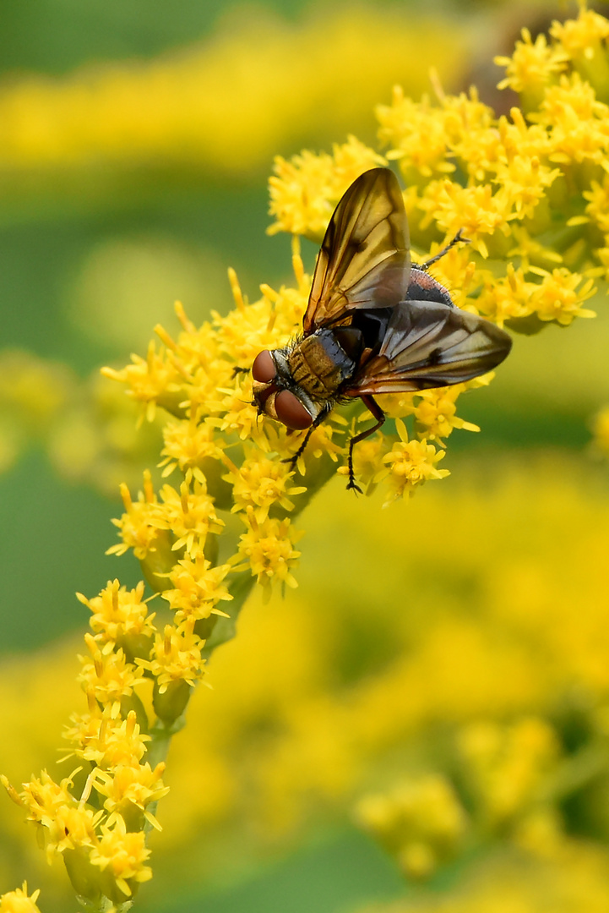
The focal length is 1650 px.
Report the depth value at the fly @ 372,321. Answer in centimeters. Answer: about 7cm
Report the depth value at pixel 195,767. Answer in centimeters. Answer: about 10cm
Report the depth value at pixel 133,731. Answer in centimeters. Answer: about 7cm
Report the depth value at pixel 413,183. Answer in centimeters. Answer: about 8cm
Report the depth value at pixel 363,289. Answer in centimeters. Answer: about 7cm
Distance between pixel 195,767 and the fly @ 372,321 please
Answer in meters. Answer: about 0.04m
